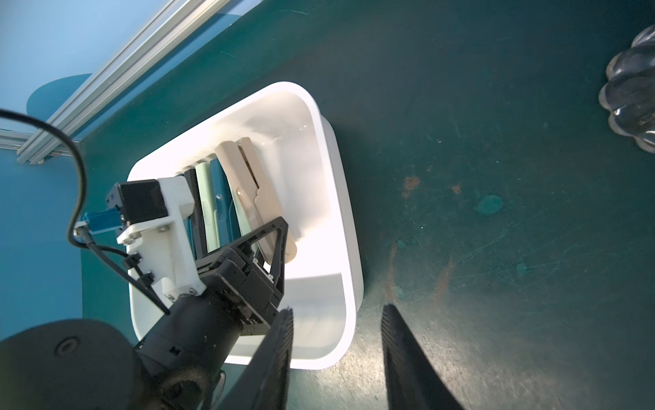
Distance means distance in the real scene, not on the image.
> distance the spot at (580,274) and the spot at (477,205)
They're about 3.3 in apart.
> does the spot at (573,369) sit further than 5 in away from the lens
Yes
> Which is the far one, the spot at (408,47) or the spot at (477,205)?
My answer is the spot at (408,47).
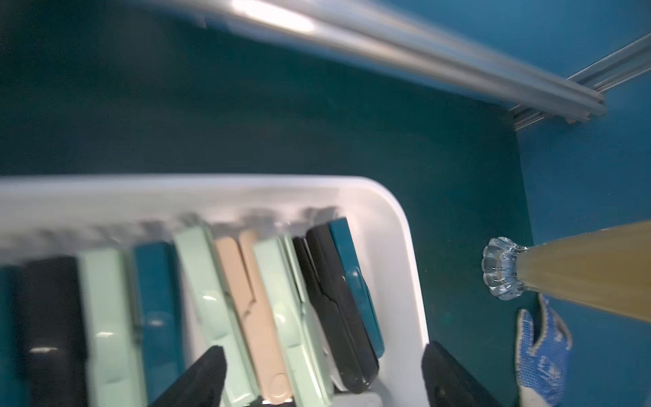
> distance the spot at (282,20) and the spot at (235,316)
They're about 8.7 in apart.
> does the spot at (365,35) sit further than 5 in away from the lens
Yes
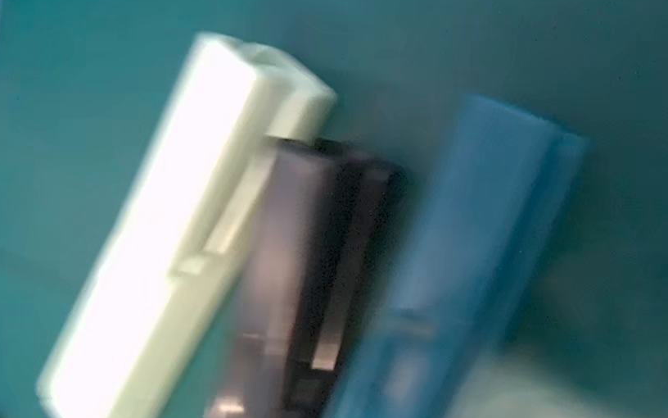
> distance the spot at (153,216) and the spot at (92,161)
They're about 3.1 in apart.
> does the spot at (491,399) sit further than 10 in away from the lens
No
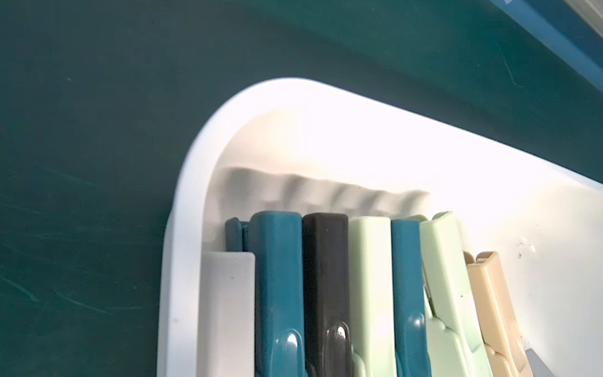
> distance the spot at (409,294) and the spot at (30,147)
They're about 7.0 in apart.
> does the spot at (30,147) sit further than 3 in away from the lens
Yes
